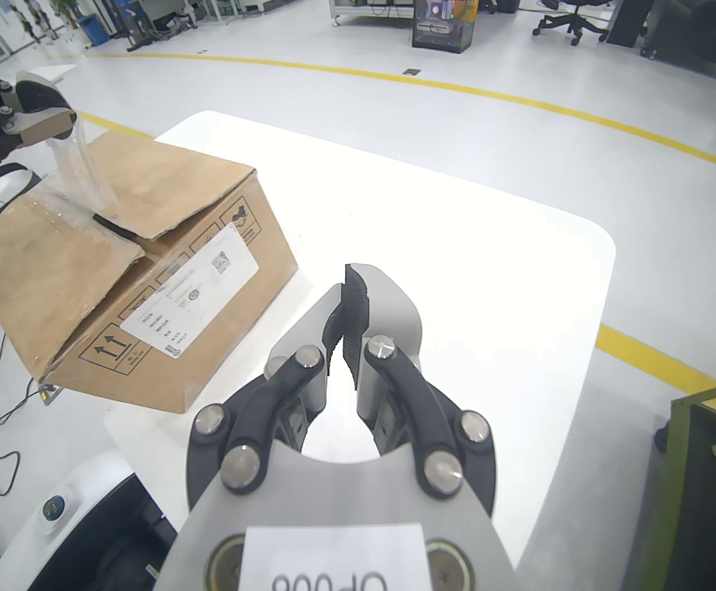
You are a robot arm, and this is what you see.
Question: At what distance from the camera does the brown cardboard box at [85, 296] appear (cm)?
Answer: Depth: 20.6 centimetres.

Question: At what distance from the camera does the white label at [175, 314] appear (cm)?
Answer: Depth: 25.1 centimetres.

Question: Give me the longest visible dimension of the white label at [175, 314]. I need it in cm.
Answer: That's around 12.8 centimetres.

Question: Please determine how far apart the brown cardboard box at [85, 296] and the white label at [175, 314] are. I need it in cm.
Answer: About 6.7 centimetres.

